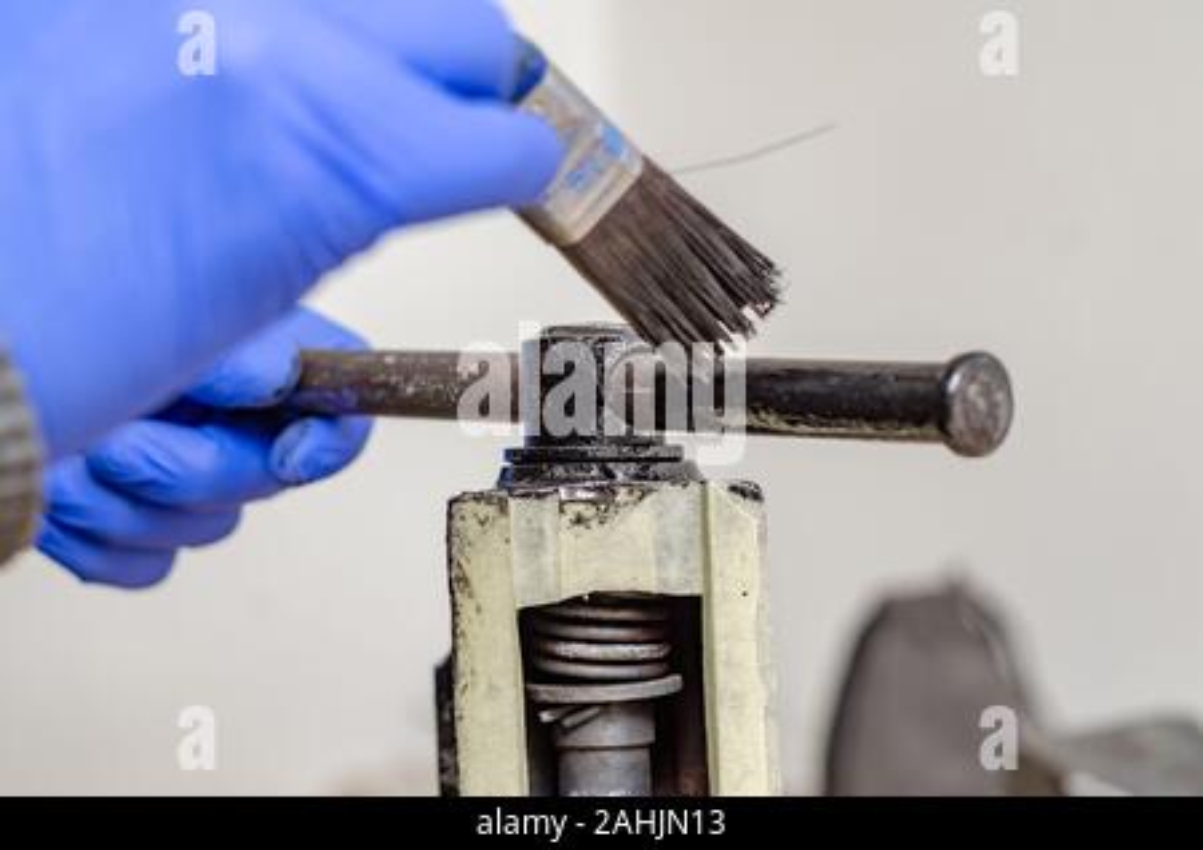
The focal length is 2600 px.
1. Set the gripper width for the metal brush ferrule located at x=581, y=167: how wide is it?
The estimated width of the metal brush ferrule located at x=581, y=167 is 1.6 in.
2. In the real world, how wide is the paintbrush located at x=640, y=225?
The paintbrush located at x=640, y=225 has a width of 1.4 in.
3. Find the true width of the metal spring located at x=600, y=653.
The width of the metal spring located at x=600, y=653 is 1.5 in.
4. Hey, which is nearer the camera, the metal spring located at x=600, y=653 or the blue rubber glove located at x=196, y=463?
Between the metal spring located at x=600, y=653 and the blue rubber glove located at x=196, y=463, the one that comes first in depth is the metal spring.
5. Estimate how far from the lens the paintbrush located at x=640, y=225 is.
The distance from the camera to the paintbrush located at x=640, y=225 is 27.2 in.
